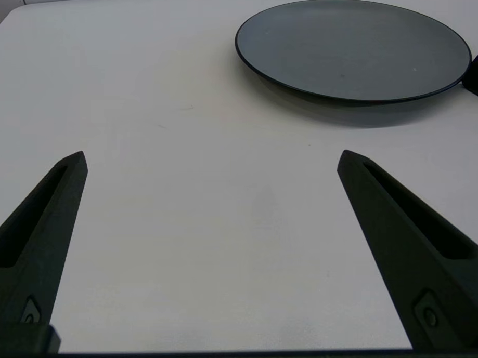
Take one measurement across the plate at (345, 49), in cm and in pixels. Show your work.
Real size ≈ 21.8 cm
Opposite edges: (235, 38), (469, 62)
Apparent size = √((469 − 235)² + (62 − 38)²) = 235 px
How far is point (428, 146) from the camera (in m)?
0.26
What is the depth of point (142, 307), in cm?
19.1
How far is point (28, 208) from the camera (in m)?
0.09
